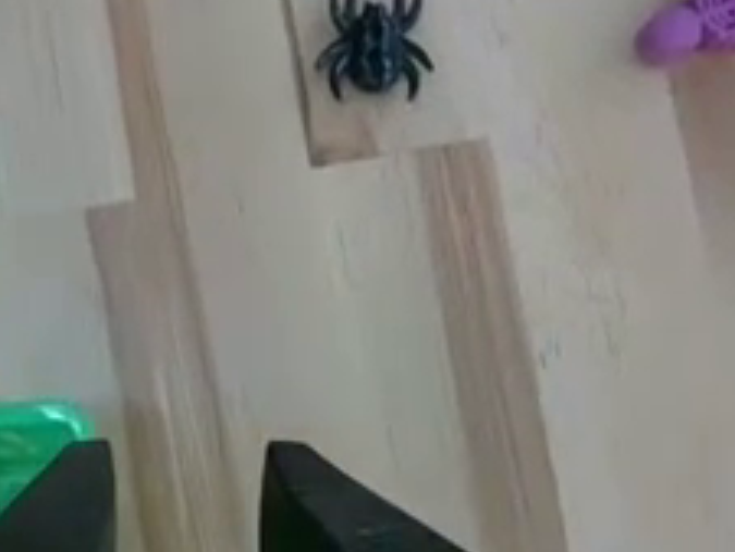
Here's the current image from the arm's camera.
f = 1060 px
1. Work out how far the spot at pixel (80, 184) is from the camera's viewpoint. (in centimetres) Leave out the unit.
25.9
2. How far into the scene is the spot at pixel (517, 253), counting from the camera? (in centimetres) Leave out the unit.
27.0
3. What distance is the spot at pixel (468, 227) from the camera at? (in centimetres) Leave out the unit.
26.9
4. depth from camera for the spot at pixel (403, 452)
(in centimetres) Leave out the unit.
26.0
5. how far away is the spot at pixel (200, 80) from the camera in this shot
(in centimetres) Leave out the unit.
26.6
6. What depth does the camera see the spot at pixel (658, 393) at? (in centimetres) Leave out the unit.
26.9
